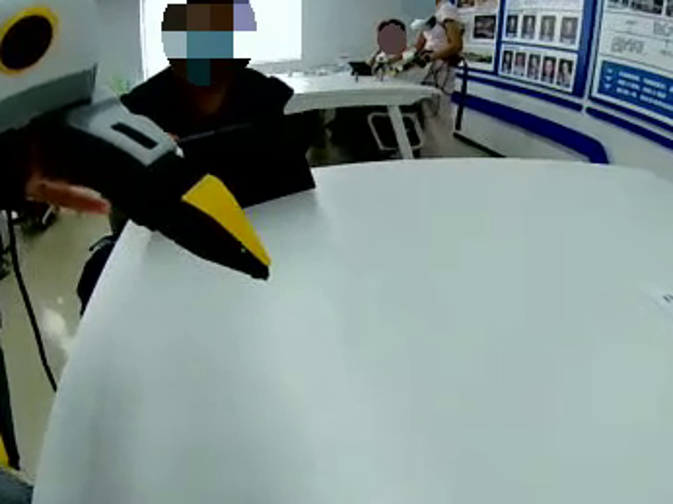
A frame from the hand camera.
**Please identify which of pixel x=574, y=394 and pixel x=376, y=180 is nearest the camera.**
Looks like pixel x=574, y=394.

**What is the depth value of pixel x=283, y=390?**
Close to 26.1 cm.

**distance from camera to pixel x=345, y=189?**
Roughly 59.5 cm.

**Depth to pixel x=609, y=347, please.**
Approximately 27.4 cm.

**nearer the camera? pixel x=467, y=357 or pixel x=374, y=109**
The closer one is pixel x=467, y=357.

